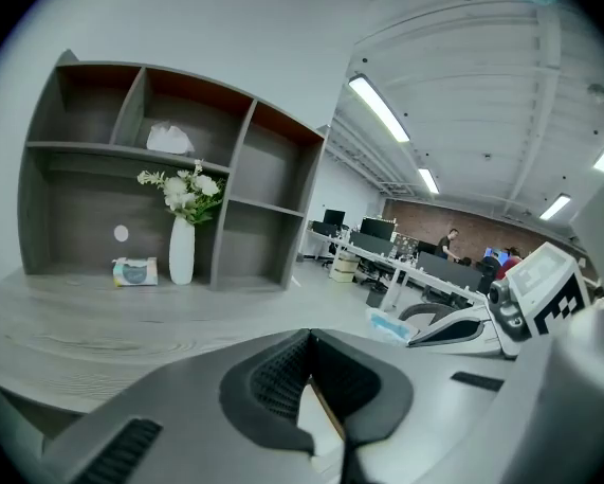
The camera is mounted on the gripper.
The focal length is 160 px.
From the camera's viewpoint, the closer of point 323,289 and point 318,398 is point 318,398.
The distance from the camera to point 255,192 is 53 cm.
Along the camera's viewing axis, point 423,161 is 271 cm out.
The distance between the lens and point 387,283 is 333 cm.
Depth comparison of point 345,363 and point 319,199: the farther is point 319,199.
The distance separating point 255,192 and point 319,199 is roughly 344 cm.
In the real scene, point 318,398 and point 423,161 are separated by 410 cm, point to point.
